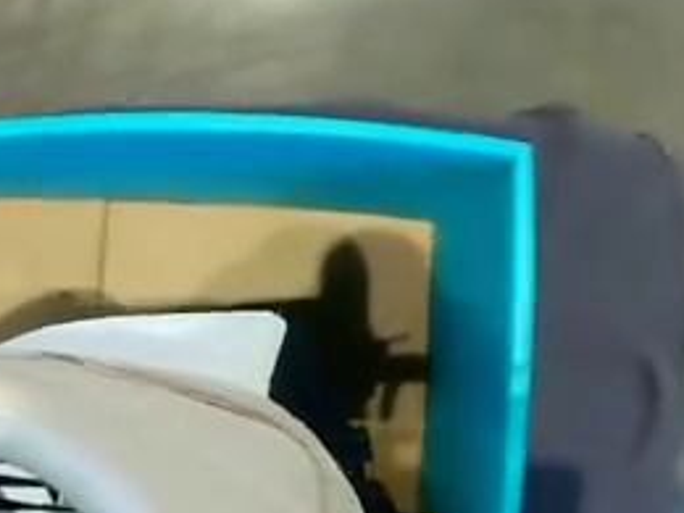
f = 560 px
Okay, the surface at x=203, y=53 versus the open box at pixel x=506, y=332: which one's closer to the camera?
open box at pixel x=506, y=332
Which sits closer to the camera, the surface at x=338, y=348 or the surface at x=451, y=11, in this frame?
surface at x=338, y=348
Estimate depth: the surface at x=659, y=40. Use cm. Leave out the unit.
133.5
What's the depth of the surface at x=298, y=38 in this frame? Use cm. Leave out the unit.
120.5
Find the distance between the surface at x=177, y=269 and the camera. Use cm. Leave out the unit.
33.4
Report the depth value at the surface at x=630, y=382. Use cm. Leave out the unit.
36.4
